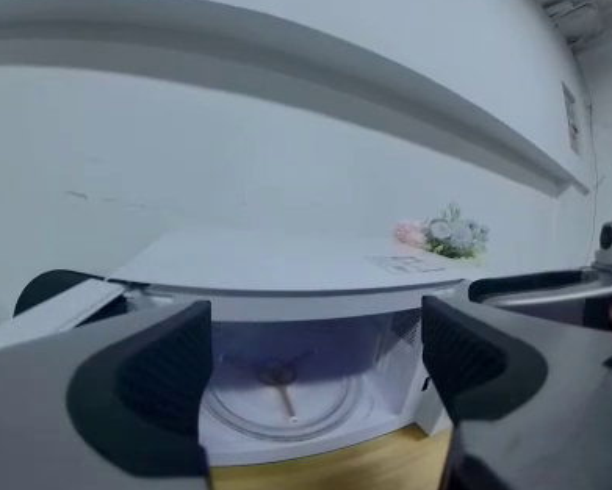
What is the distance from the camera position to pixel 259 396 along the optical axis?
1.043ft

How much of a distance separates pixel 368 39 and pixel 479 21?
28.81 inches

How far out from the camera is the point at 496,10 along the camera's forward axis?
0.614 m

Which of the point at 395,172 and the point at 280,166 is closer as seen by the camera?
the point at 280,166

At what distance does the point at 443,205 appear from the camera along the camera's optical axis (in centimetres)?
85.0

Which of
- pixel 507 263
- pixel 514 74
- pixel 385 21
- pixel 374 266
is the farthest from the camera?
pixel 507 263

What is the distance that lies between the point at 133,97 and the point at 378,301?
723 millimetres

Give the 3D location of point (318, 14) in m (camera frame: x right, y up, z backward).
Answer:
(0.028, 0.566, -0.413)

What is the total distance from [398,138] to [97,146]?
3.036 feet

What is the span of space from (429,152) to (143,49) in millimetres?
1020

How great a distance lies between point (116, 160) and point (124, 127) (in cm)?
8.9

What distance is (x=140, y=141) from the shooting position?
503 mm

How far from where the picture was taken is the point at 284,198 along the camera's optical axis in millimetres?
650

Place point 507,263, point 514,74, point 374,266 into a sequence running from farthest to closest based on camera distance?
point 507,263 → point 514,74 → point 374,266

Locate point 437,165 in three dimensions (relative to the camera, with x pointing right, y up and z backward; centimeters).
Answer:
(51.4, 29.2, -80.6)

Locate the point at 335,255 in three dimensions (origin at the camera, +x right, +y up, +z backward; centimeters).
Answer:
(4.0, -1.5, -31.9)

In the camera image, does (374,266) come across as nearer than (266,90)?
Yes

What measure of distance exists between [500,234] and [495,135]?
0.505m

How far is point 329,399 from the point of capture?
33.1 centimetres

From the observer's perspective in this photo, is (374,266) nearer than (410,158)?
Yes

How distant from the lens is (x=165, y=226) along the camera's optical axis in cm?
56.8

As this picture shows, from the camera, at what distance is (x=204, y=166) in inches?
22.39

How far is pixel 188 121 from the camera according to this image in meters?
0.529
